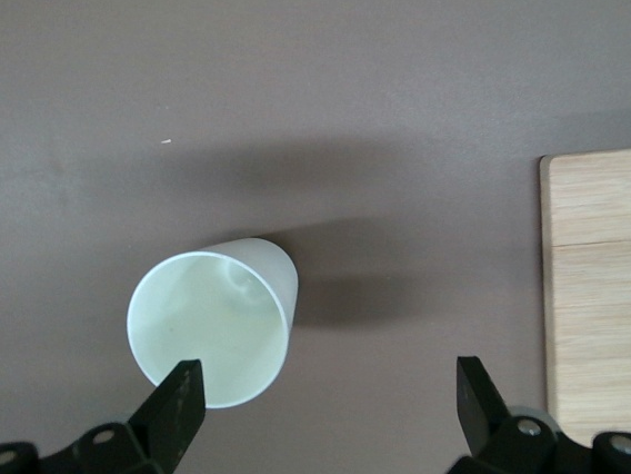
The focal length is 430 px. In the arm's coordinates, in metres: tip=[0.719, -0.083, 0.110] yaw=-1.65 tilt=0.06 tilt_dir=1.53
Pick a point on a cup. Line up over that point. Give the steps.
Cup: pixel (216, 306)
Going straight down, the gripper lands at: (350, 282)
Offset right in the picture ≈ -0.083 m
Offset up in the picture ≈ -0.013 m
Picture right, in the arm's axes = (cos(yaw), sin(yaw)) = (cos(-1.65), sin(-1.65)) = (-0.079, -0.997)
Picture up, in the arm's axes = (-sin(yaw), cos(yaw)) = (0.997, -0.079)
Move = offset right * picture right + offset up * picture up = -0.083 * (-0.079, -0.997) + (-0.013) * (0.997, -0.079) = (-0.006, 0.084) m
Target = tip + move = (0.719, -0.083) + (-0.006, 0.084) = (0.713, 0.001) m
Distance to move = sqrt((-0.006)^2 + 0.084^2) = 0.084 m
Already lined up (within 0.02 m)? 0.084 >= 0.02, so no
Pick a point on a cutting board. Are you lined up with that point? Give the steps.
Cutting board: pixel (618, 209)
Going straight down, the gripper lands at: (350, 282)
Offset right in the picture ≈ 0.156 m
Offset up in the picture ≈ 0.048 m
Picture right, in the arm's axes = (cos(yaw), sin(yaw)) = (cos(-1.65), sin(-1.65)) = (-0.079, -0.997)
Picture up, in the arm's axes = (-sin(yaw), cos(yaw)) = (0.997, -0.079)
Move = offset right * picture right + offset up * picture up = 0.156 * (-0.079, -0.997) + 0.048 * (0.997, -0.079) = (0.036, -0.159) m
Target = tip + move = (0.719, -0.083) + (0.036, -0.159) = (0.755, -0.242) m
Distance to move = sqrt(0.036^2 + (-0.159)^2) = 0.163 m
Lined up (within 0.02 m)? 0.163 >= 0.02, so no
